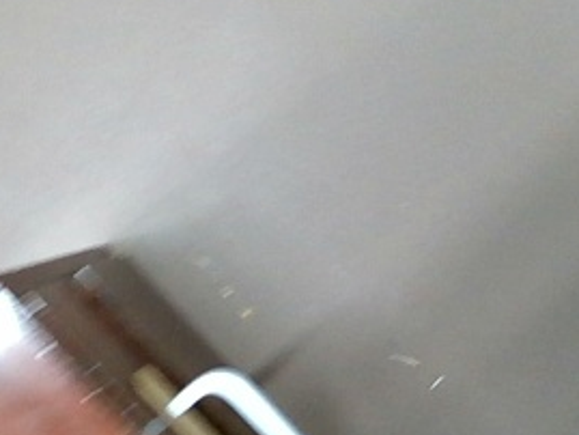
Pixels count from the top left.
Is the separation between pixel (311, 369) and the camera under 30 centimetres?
no
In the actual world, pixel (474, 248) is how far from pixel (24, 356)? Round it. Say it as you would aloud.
thirty centimetres
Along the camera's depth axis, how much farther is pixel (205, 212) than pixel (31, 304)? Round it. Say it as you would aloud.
twenty centimetres
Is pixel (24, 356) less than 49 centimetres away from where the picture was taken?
yes
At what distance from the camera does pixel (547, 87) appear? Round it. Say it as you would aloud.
fifty-two centimetres
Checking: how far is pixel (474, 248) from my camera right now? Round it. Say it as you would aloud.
fifty-two centimetres
